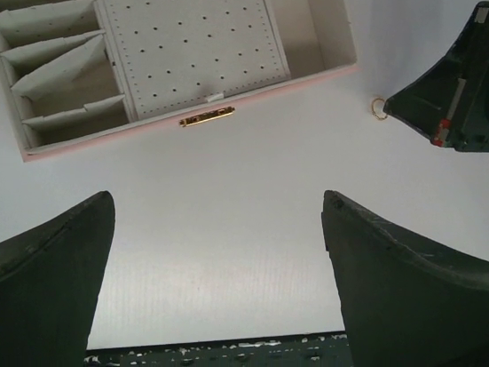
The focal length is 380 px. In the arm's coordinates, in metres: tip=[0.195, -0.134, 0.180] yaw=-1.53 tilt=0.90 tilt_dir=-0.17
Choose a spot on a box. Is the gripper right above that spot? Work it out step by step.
Box: pixel (139, 37)
Where the gripper would land: (166, 175)
Error right in the image ≈ -0.024 m
Error up in the image ≈ 0.090 m
Image right, in the arm's axes = (cos(yaw), sin(yaw)) = (cos(-1.53), sin(-1.53)) = (0.041, -0.999)
Image up, in the arm's axes = (-sin(yaw), cos(yaw)) = (0.999, 0.041)
Move = error right × image right + error up × image up = -0.024 × (0.041, -0.999) + 0.090 × (0.999, 0.041) = (0.089, 0.028) m
Target = tip + move = (0.195, -0.134) + (0.089, 0.028) = (0.284, -0.106) m
Distance to move = √(0.089² + 0.028²) = 0.093 m
Lined up (within 0.02 m)? 0.093 ≥ 0.02, so no
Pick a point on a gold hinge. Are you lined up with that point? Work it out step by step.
Gold hinge: pixel (223, 113)
Where the gripper would land: (166, 175)
Error right in the image ≈ 0.029 m
Error up in the image ≈ 0.045 m
Image right, in the arm's axes = (cos(yaw), sin(yaw)) = (cos(-1.53), sin(-1.53)) = (0.041, -0.999)
Image up, in the arm's axes = (-sin(yaw), cos(yaw)) = (0.999, 0.041)
Move = error right × image right + error up × image up = 0.029 × (0.041, -0.999) + 0.045 × (0.999, 0.041) = (0.046, -0.027) m
Target = tip + move = (0.195, -0.134) + (0.046, -0.027) = (0.241, -0.161) m
Distance to move = √(0.046² + (-0.027)²) = 0.053 m
Lined up (within 0.02 m)? 0.053 ≥ 0.02, so no
